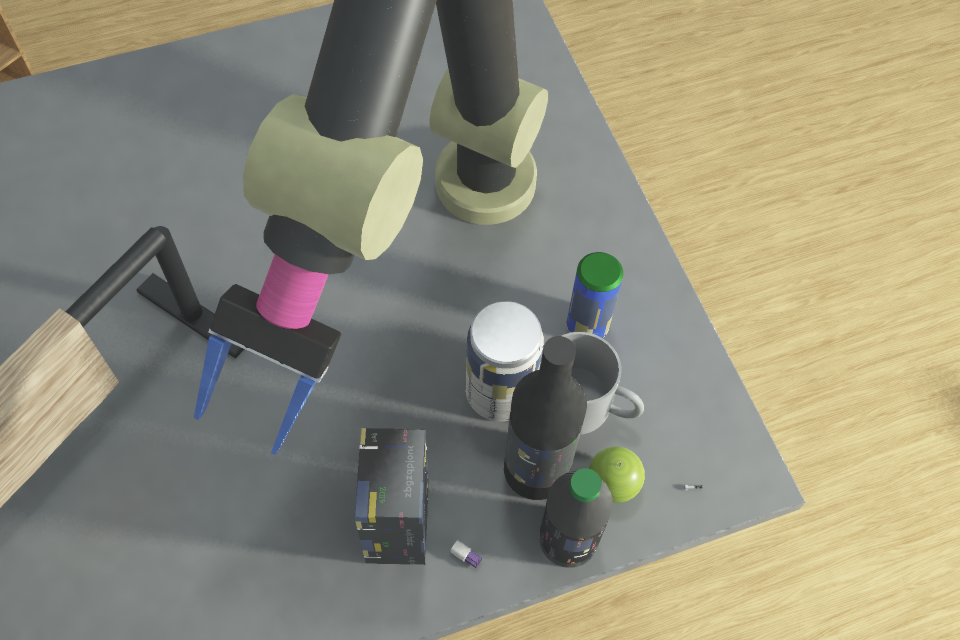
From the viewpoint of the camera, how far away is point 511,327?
1156 millimetres

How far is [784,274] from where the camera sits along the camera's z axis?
2478 mm

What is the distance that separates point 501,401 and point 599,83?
170.3 centimetres

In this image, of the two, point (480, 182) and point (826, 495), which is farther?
point (826, 495)

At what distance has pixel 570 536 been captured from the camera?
3.583 ft

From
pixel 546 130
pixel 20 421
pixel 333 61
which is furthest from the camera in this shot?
pixel 546 130

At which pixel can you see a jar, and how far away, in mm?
[500, 356], 1139 mm

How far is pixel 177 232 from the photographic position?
138.6 centimetres

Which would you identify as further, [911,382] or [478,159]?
[911,382]

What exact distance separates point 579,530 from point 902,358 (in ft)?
5.103

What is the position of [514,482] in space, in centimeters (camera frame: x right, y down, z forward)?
(3.9, 18.3, 120.6)

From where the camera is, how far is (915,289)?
8.093 feet

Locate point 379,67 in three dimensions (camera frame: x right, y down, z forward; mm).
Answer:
(-78, -196, 831)

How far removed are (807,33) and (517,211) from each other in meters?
1.772

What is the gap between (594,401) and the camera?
1.186 metres

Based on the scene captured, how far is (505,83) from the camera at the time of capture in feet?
3.885

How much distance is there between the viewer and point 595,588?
211.6 cm

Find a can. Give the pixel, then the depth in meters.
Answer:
[594, 294], 1.215 meters

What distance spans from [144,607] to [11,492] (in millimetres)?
188
